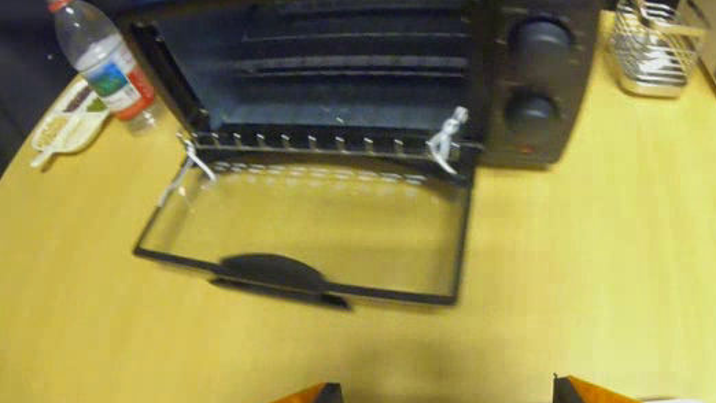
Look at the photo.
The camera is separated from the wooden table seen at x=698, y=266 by 26.1 cm.
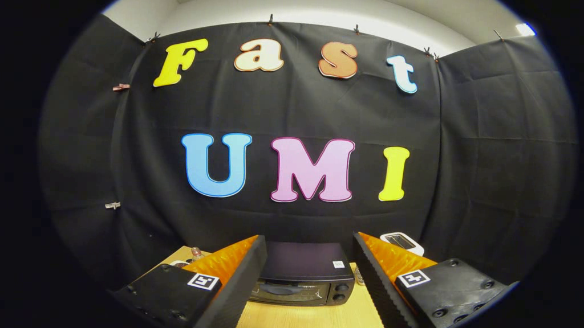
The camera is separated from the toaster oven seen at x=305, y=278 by 41.4 cm.
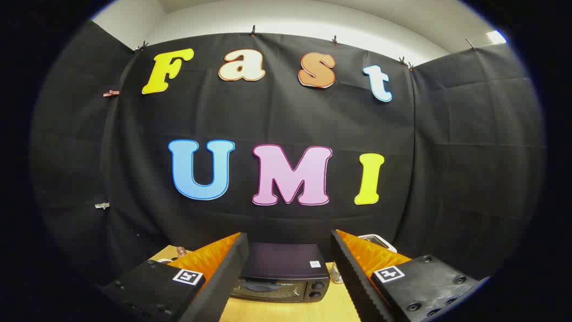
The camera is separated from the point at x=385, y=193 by 81.6 cm.
